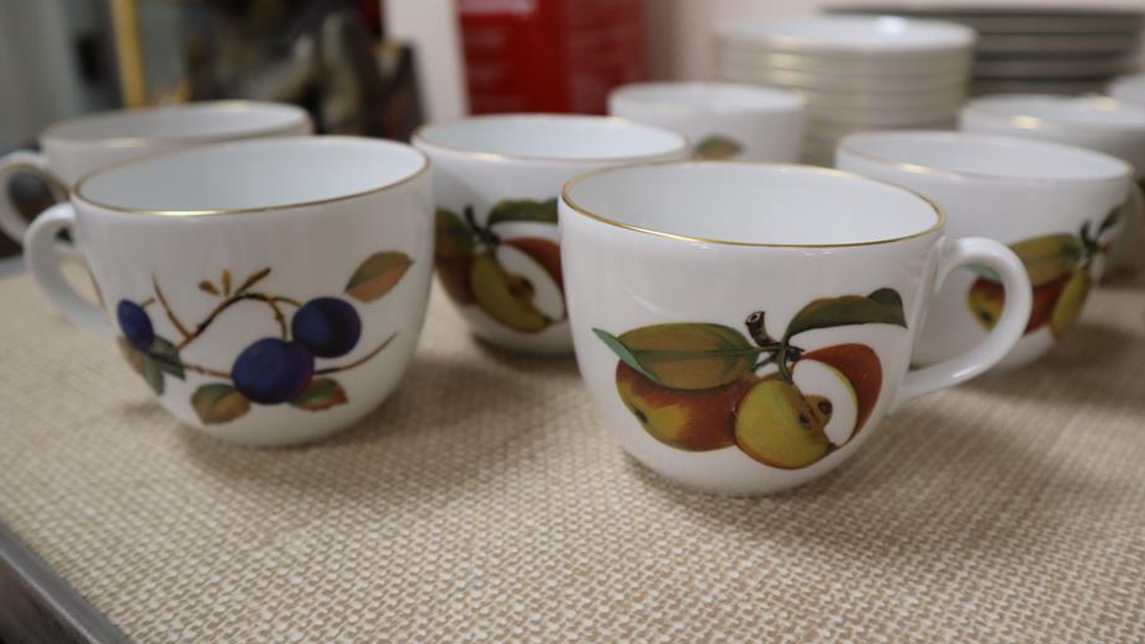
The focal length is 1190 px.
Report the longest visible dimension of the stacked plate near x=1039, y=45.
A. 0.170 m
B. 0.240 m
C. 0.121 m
B

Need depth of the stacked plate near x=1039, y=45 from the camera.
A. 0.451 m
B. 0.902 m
B

